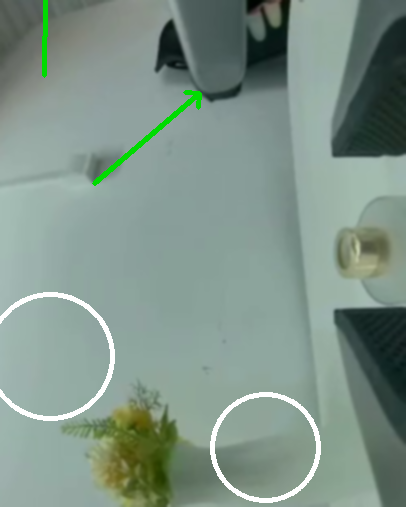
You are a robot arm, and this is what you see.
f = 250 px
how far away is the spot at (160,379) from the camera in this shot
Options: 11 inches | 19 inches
19 inches
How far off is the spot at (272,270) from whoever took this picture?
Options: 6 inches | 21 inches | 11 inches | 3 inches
21 inches
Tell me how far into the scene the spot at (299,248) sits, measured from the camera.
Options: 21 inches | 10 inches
21 inches
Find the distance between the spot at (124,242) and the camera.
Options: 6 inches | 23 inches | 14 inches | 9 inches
23 inches
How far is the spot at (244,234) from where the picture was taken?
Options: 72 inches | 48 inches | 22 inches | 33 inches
22 inches
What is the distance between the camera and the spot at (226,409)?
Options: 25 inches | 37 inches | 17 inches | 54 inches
17 inches
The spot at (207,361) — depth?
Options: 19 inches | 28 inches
19 inches
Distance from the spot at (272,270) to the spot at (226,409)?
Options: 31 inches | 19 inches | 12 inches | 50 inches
12 inches
